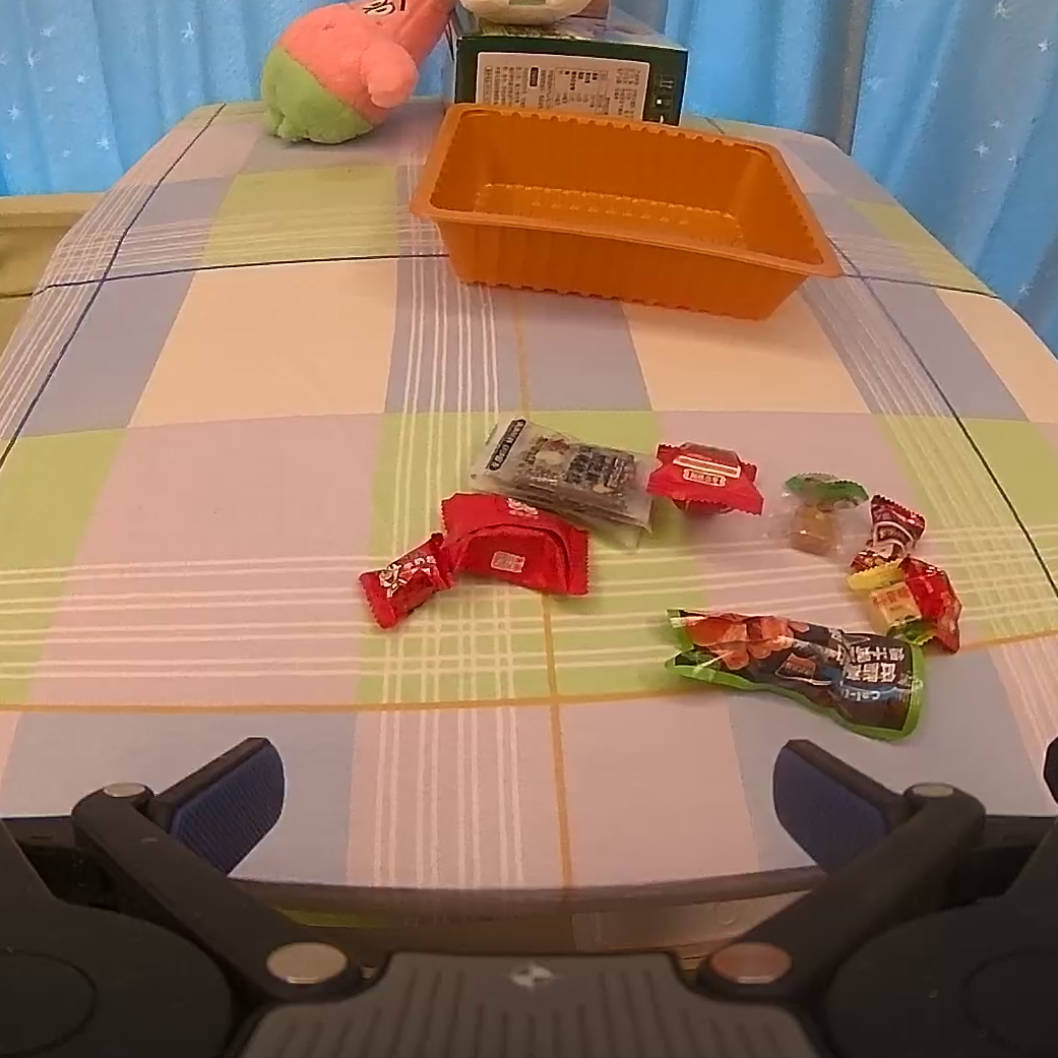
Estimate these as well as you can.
right or left: where does the green box at pixel <609, 67> have to go to get to the green-edged dark packet at pixel <857, 678>?
Right
Relative to the red packet at pixel <507, 540>, which way is the orange tray at pixel <699, 209> in the photo: right or left?
Right
If the red packet at pixel <507, 540> were slid to the green box at pixel <609, 67>, which way would it move in the image, down or up?
Up
If a person carried the red packet at pixel <507, 540> to the orange tray at pixel <699, 209>, would they be moving it farther from the camera or closer to the camera?
Farther
would the green box at pixel <609, 67> travel farther from the camera or closer to it on its way to the red packet at pixel <507, 540>?
Closer
With the orange tray at pixel <699, 209> as the reference, is the green-edged dark packet at pixel <857, 678> down or up on screen?
Down
Does the green-edged dark packet at pixel <857, 678> lie closer to the camera than the green box at pixel <609, 67>, or farther from it?
Closer
